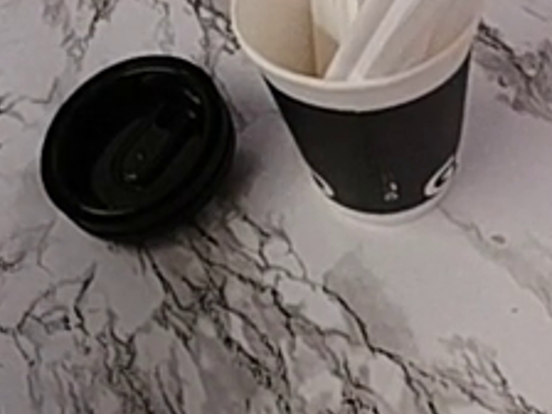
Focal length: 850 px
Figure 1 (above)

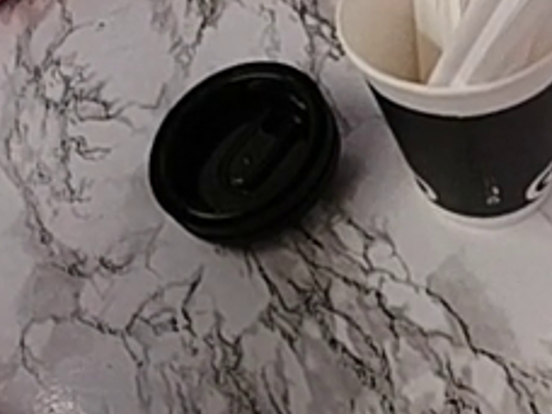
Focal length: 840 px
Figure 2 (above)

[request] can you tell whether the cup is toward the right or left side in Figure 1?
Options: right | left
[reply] right
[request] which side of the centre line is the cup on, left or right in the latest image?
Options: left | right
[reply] right
